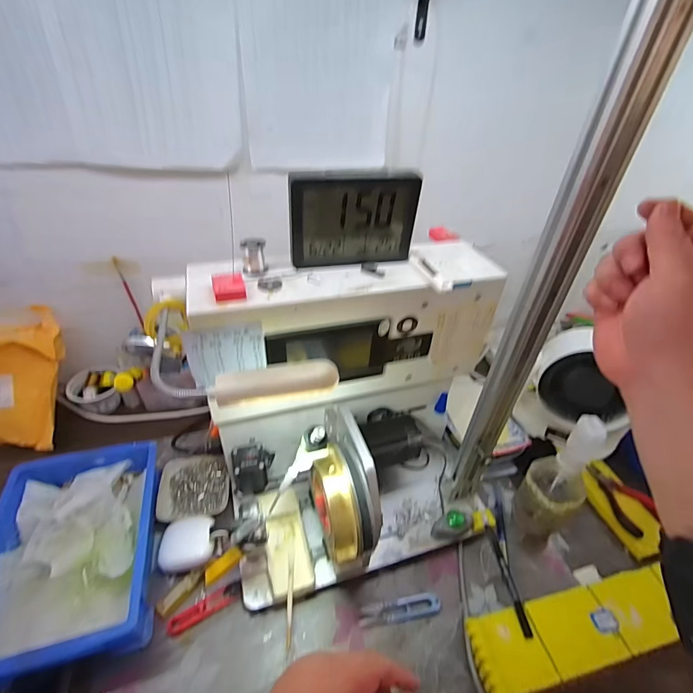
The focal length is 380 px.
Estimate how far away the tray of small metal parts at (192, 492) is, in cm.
56.5
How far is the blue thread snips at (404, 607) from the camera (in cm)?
46.7
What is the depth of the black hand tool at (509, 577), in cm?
47.2
